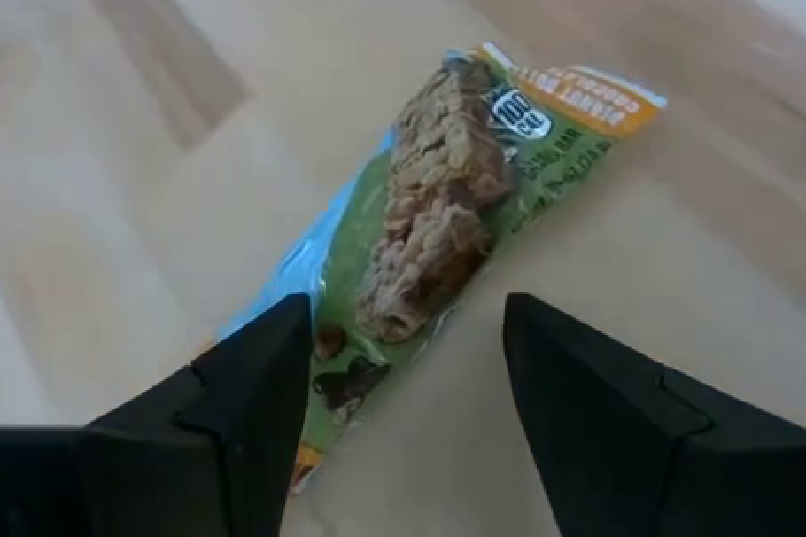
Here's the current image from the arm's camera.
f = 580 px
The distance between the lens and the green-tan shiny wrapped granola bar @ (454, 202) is 9.7 cm.
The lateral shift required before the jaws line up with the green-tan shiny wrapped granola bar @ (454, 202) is 0.6 cm to the right.
